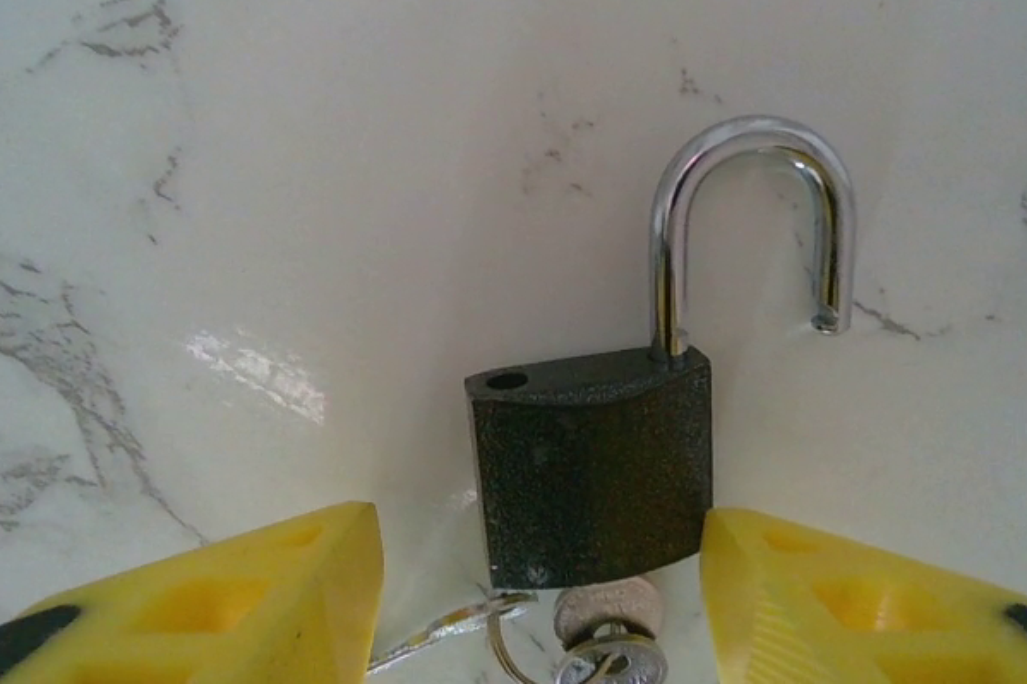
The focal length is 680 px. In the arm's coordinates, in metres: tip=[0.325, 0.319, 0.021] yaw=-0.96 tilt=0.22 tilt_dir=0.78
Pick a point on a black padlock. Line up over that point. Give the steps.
Black padlock: pixel (590, 465)
Spot straight below the gripper: (542, 538)
Gap right in the picture ≈ 0.007 m
Gap up in the picture ≈ 0.013 m
Picture right, in the arm's axes = (cos(yaw), sin(yaw)) = (cos(-0.96), sin(-0.96)) = (0.574, -0.819)
Picture up, in the arm's axes = (-sin(yaw), cos(yaw)) = (0.819, 0.574)
Move = gap right × picture right + gap up × picture up = 0.007 × (0.574, -0.819) + 0.013 × (0.819, 0.574) = (0.015, 0.002) m
Target = tip + move = (0.325, 0.319) + (0.015, 0.002) = (0.340, 0.321) m
Length of the move = √(0.015² + 0.002²) = 0.015 m
Lined up to begin with (within 0.02 m)? 0.015 < 0.02, so yes
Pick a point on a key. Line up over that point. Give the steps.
Key: pixel (602, 645)
Spot straight below the gripper: (542, 538)
Gap right in the picture ≈ 0.009 m
Gap up in the picture ≈ -0.021 m
Picture right, in the arm's axes = (cos(yaw), sin(yaw)) = (cos(-0.96), sin(-0.96)) = (0.574, -0.819)
Picture up, in the arm's axes = (-sin(yaw), cos(yaw)) = (0.819, 0.574)
Move = gap right × picture right + gap up × picture up = 0.009 × (0.574, -0.819) + (-0.021) × (0.819, 0.574) = (-0.012, -0.019) m
Target = tip + move = (0.325, 0.319) + (-0.012, -0.019) = (0.313, 0.300) m
Length of the move = √((-0.012)² + (-0.019)²) = 0.022 m
Lined up to begin with (within 0.02 m)? 0.022 ≥ 0.02, so no
